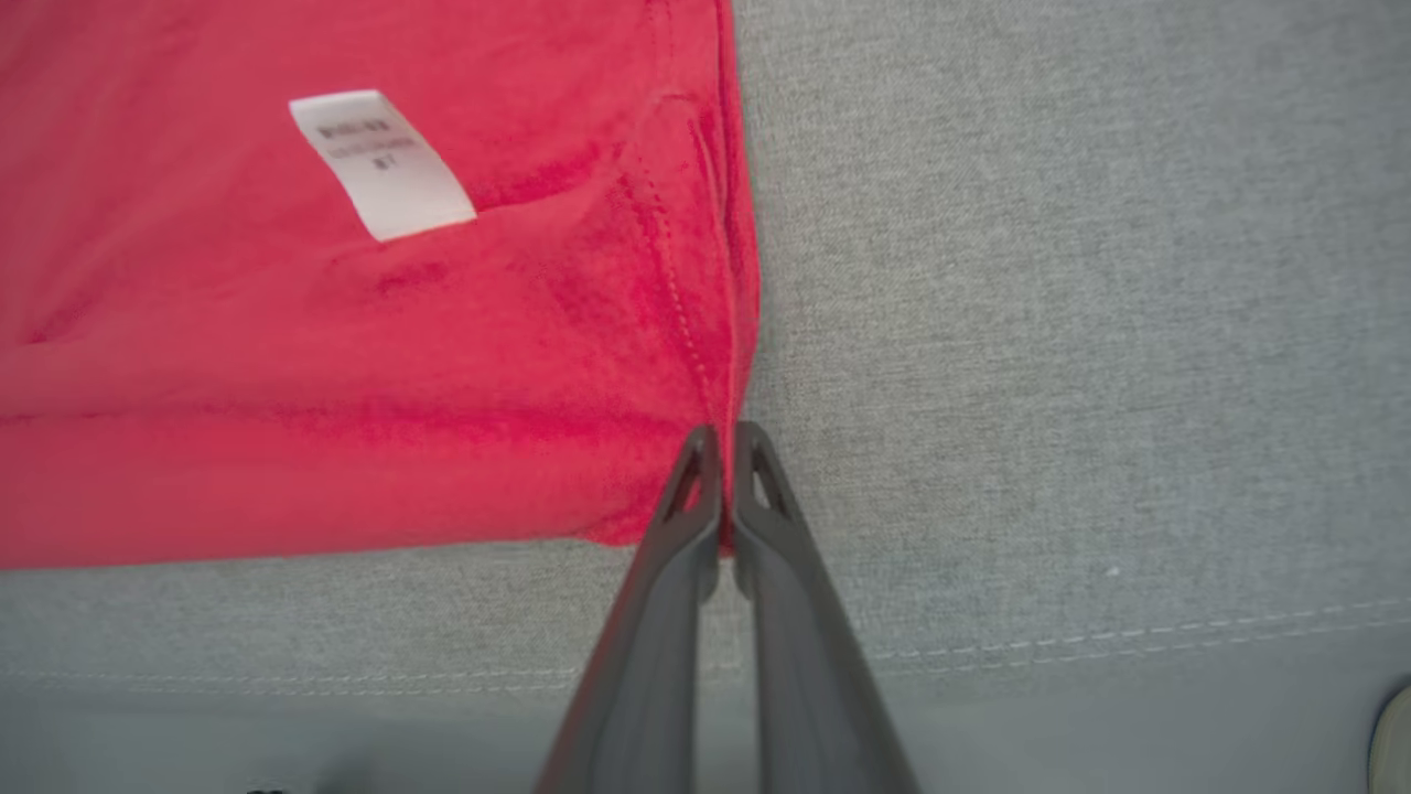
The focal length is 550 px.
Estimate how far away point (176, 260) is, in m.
0.15
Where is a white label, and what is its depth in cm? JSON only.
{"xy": [409, 196], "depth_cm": 12.6}
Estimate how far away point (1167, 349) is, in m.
0.12
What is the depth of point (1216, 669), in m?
0.12
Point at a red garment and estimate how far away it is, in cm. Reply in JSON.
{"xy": [295, 389], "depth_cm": 14.4}
